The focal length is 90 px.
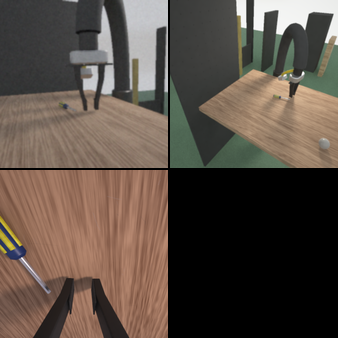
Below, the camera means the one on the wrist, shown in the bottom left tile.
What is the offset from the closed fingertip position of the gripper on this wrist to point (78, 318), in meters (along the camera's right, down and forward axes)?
(-0.009, 0.071, 0.040)

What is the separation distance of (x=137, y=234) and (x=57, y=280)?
4.25 inches

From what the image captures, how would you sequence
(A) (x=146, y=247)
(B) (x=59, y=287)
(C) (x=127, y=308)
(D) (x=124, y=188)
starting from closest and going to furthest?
(D) (x=124, y=188), (A) (x=146, y=247), (B) (x=59, y=287), (C) (x=127, y=308)

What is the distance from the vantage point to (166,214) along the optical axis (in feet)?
0.270

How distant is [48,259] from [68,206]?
6.0 centimetres

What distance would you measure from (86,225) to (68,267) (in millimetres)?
54

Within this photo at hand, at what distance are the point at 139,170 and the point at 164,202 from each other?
0.036 meters

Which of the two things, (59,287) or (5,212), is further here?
(59,287)

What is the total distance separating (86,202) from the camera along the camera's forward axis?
77 millimetres

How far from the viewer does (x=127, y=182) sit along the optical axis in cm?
7.2

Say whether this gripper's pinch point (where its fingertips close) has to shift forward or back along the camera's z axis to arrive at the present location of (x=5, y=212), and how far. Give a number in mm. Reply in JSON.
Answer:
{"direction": "back", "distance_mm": 28}

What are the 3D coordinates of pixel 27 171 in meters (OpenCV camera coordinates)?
(-0.044, -0.064, 0.068)

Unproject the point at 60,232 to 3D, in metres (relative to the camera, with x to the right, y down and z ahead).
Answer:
(-0.024, -0.022, 0.088)

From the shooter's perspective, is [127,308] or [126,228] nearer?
[126,228]

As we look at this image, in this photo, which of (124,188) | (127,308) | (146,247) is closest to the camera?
(124,188)

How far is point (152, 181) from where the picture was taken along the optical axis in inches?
2.82

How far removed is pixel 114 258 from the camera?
0.332 ft

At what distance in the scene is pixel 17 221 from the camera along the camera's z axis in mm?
83

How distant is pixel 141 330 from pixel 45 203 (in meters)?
0.256

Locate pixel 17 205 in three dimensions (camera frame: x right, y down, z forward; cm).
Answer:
(-6.0, -4.3, 7.8)

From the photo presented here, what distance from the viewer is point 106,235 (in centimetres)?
9.0

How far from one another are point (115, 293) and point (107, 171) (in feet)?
0.450

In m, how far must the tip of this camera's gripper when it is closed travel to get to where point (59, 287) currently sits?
0.034

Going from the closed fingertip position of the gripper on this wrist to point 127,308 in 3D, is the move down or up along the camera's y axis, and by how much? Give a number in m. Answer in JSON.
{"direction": "down", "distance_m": 0.049}

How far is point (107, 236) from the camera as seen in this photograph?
9.0 cm

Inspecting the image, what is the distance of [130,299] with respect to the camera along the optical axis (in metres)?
0.130
